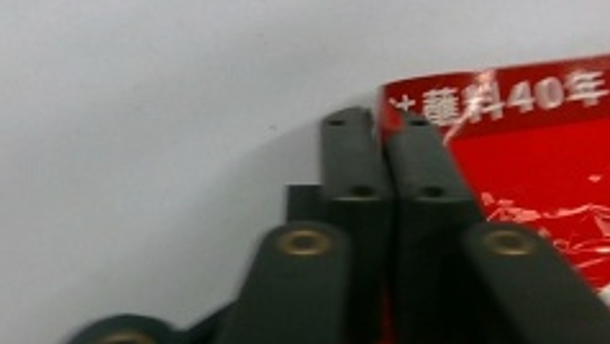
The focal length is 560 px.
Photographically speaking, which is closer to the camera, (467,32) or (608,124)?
(608,124)

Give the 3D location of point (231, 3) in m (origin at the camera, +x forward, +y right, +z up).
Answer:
(0.122, -0.016, 0.036)

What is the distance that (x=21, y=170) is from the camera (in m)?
0.113

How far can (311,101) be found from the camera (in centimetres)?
11.5

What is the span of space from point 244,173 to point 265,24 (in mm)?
33

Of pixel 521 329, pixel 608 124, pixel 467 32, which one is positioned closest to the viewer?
pixel 521 329

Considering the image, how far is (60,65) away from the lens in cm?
11.9

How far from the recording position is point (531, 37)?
0.118m

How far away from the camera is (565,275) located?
68 mm

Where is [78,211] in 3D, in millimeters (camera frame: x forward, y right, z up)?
(110, -44, -8)

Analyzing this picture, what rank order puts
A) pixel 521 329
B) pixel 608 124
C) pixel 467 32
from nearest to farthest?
1. pixel 521 329
2. pixel 608 124
3. pixel 467 32

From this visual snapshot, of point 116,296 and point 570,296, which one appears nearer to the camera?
point 570,296

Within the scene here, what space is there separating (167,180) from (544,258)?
0.071m

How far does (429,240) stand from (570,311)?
0.024m

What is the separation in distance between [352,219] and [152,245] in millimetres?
45

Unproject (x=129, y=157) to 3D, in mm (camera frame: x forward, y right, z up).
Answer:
(113, -35, 3)

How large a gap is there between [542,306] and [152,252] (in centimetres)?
7.2

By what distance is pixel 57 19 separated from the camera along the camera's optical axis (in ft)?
0.402

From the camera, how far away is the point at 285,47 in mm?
119

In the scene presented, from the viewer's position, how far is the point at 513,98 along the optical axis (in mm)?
101

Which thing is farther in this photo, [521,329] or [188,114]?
[188,114]

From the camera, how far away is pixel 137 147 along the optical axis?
0.113 meters

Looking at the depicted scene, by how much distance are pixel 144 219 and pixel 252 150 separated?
25mm
